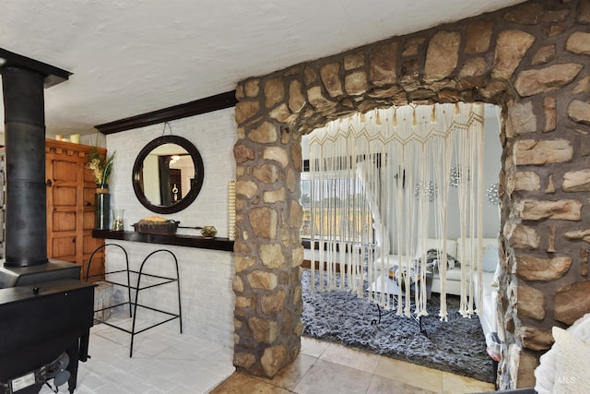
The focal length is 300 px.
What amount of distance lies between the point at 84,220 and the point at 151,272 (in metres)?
1.20

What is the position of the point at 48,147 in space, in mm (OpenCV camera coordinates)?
(-2742, -554, 3314)

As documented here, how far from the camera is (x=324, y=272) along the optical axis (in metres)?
5.36

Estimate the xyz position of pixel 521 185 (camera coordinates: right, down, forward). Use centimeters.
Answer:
(112, -5, 147)

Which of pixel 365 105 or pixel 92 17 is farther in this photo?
pixel 365 105

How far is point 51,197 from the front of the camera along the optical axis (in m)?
3.35

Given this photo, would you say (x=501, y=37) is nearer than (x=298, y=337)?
Yes

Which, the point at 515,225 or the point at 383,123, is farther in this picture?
the point at 383,123

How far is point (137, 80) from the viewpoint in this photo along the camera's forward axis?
2387mm

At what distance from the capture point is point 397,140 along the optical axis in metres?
2.93

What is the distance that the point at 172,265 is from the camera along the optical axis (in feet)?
10.2

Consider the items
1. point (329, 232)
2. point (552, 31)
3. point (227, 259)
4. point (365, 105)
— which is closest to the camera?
point (552, 31)

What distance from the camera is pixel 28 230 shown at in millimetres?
2070

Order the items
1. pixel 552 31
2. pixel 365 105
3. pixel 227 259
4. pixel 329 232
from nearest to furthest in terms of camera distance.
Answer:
pixel 552 31
pixel 365 105
pixel 227 259
pixel 329 232

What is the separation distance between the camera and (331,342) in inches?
113

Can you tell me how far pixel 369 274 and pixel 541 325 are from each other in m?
1.91

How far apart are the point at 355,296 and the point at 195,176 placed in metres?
2.65

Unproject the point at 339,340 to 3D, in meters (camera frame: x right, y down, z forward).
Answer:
(0.43, 1.39, 2.89)

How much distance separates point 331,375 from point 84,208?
340cm

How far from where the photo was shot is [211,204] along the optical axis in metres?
2.91

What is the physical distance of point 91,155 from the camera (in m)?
3.65

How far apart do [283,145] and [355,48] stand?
85 cm

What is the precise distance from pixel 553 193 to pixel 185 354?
2868 mm
